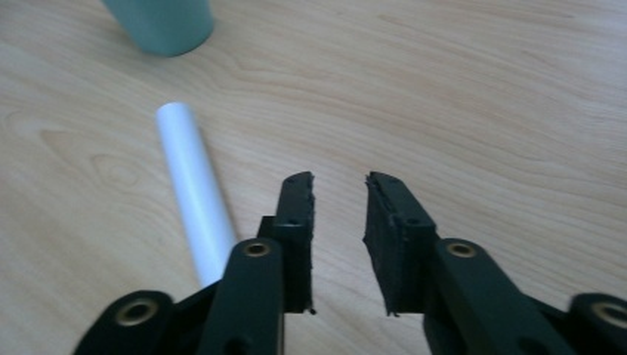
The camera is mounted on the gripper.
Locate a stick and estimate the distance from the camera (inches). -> column 192, row 184, 7.3 inches
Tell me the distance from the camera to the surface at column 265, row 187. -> 7.9 inches
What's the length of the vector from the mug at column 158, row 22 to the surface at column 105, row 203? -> 5.7 inches
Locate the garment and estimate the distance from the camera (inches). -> Not visible
